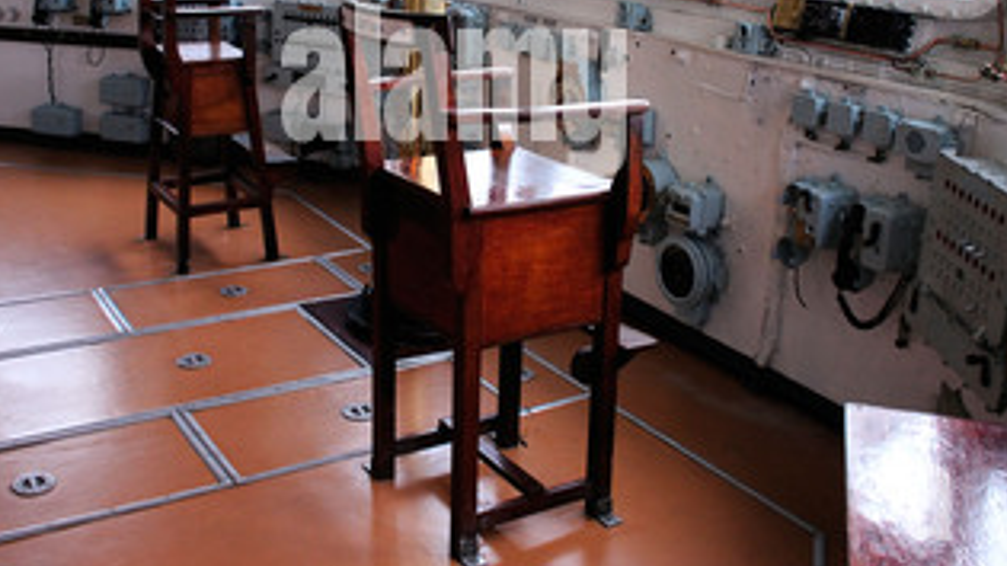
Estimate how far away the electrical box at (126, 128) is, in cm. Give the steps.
Endpoints: (97, 125), (149, 131)
True size: about 35.2 cm
Size in the image = sqrt((149 - 97)^2 + (131 - 125)^2) = 52 px
Focal length: about 1100 px
Depth = focal length * true size / size in the image = 1100 * 35.2 / 52 = 744.6 cm
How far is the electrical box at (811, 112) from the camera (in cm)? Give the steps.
Endpoints: (810, 88), (810, 138)
True size: about 17.5 cm
Size in the image = 138 - 88 = 50 px
Depth = focal length * true size / size in the image = 1100 * 17.5 / 50 = 385.0 cm
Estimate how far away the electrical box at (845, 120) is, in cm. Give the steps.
Endpoints: (843, 98), (843, 148)
True size: about 17.1 cm
Size in the image = 148 - 98 = 50 px
Depth = focal length * true size / size in the image = 1100 * 17.1 / 50 = 376.2 cm
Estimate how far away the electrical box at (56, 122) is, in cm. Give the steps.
Endpoints: (29, 115), (83, 122)
True size: about 37.2 cm
Size in the image = sqrt((83 - 29)^2 + (122 - 115)^2) = 54 px
Depth = focal length * true size / size in the image = 1100 * 37.2 / 54 = 757.8 cm
